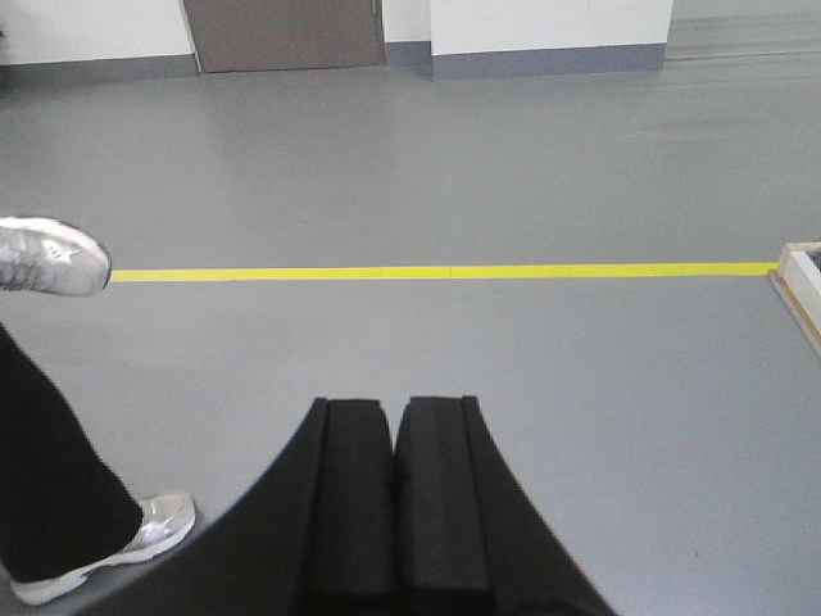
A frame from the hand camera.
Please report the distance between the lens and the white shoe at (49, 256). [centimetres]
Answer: 89.6 centimeters
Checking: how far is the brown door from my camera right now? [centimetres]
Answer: 317.5 centimeters
